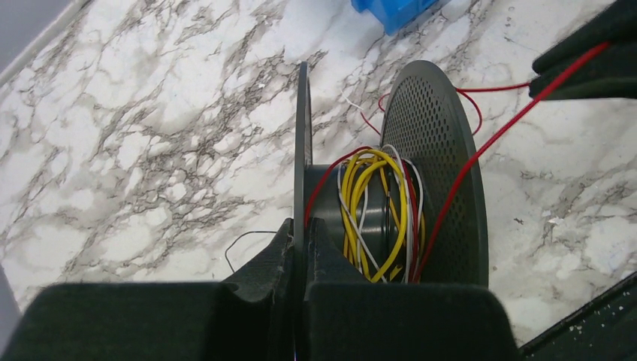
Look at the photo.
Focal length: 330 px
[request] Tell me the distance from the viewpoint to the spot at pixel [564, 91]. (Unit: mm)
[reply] 120 mm
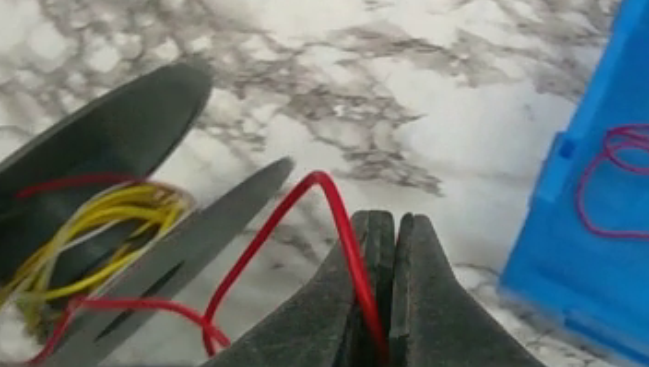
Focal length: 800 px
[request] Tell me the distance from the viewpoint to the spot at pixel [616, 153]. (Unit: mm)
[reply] 506 mm
